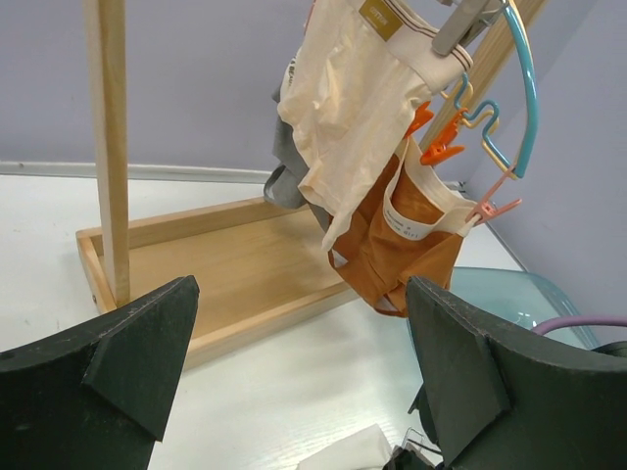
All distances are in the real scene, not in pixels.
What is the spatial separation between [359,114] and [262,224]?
1.147 ft

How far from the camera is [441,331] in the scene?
0.109 meters

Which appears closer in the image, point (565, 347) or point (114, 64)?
point (565, 347)

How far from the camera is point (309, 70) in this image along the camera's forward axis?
501 mm

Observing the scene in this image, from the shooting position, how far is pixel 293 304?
558 millimetres

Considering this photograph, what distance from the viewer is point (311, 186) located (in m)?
0.495

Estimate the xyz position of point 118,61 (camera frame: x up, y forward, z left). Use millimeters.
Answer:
(125, 264, 138)

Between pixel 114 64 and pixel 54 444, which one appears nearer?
pixel 54 444

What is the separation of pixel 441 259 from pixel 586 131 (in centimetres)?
65.9

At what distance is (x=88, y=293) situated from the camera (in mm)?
532

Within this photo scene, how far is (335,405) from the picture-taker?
53.0 cm

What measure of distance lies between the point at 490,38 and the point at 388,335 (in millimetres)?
476

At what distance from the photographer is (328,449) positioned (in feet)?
1.589

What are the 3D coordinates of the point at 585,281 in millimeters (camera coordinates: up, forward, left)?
(-91, 844, -598)

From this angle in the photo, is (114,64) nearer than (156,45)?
Yes

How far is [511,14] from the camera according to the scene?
0.317 meters

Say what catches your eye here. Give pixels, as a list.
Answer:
- blue hanger (531,101)

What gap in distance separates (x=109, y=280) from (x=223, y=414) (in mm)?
219
